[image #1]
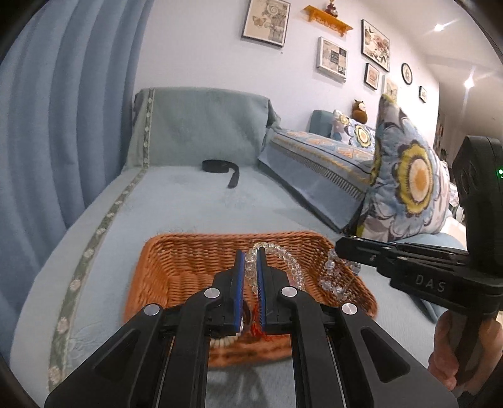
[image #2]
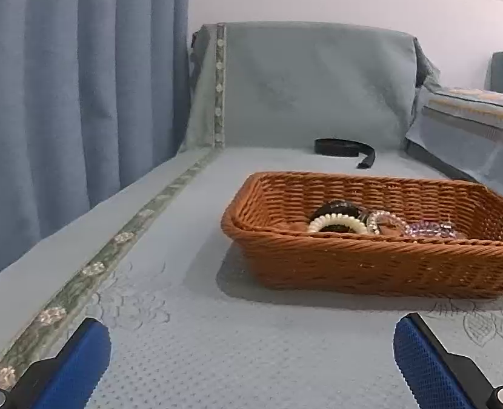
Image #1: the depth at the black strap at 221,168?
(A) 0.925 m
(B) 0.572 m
(A) 0.925 m
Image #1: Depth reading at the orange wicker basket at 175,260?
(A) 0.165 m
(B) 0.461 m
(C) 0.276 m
(C) 0.276 m
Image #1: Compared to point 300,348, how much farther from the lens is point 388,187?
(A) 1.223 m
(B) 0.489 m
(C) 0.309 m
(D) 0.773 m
(C) 0.309 m
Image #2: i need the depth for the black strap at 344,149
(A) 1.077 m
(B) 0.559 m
(A) 1.077 m
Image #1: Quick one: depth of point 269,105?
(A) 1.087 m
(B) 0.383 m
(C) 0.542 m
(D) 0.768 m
(A) 1.087 m
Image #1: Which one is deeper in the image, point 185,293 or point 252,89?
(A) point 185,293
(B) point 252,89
(B) point 252,89
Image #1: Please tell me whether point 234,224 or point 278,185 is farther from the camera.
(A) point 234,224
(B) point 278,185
(B) point 278,185
